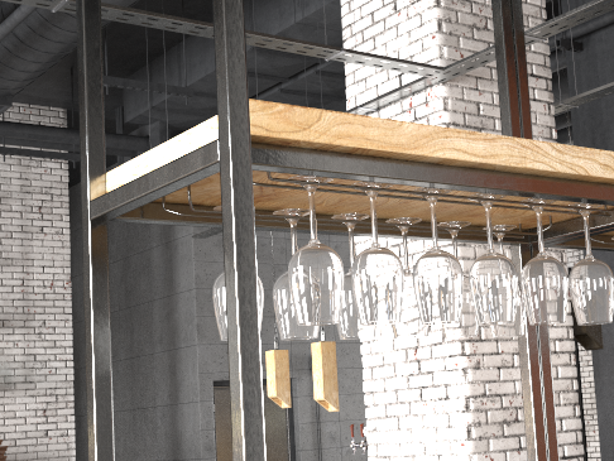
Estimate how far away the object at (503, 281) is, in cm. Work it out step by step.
Edges: (494, 225), (508, 338)
Real size ≈ 27.6 cm
Apparent size = √((508 − 494)² + (338 − 225)²) = 114 px
Focal length ≈ 1120 px
Distance from the camera = focal length × real size ÷ apparent size = 1120 × 27.6 ÷ 114 = 271.2 cm
